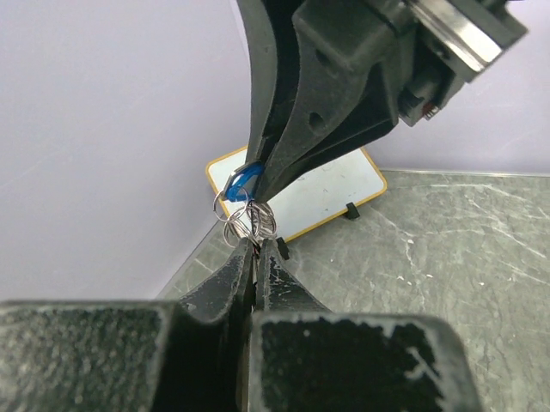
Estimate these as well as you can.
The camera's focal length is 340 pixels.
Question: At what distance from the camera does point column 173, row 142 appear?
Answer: Roughly 64.3cm

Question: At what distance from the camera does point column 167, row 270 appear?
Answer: Roughly 66.6cm

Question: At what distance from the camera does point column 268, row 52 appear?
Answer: Roughly 10.7cm

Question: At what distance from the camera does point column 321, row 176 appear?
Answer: Roughly 64.9cm

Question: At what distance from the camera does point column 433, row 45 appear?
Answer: Roughly 7.8cm

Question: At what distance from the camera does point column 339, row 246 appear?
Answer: Roughly 59.4cm

